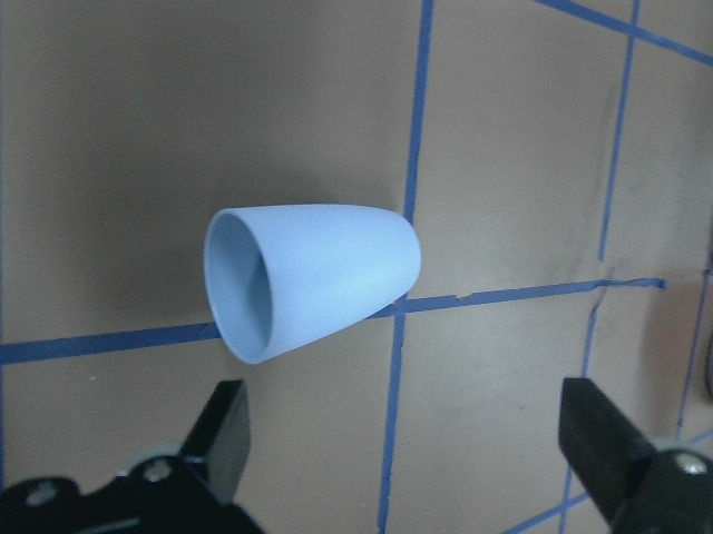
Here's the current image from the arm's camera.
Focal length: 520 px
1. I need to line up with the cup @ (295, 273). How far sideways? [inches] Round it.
Left: 2 inches
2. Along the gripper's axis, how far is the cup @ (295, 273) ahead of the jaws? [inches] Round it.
3 inches
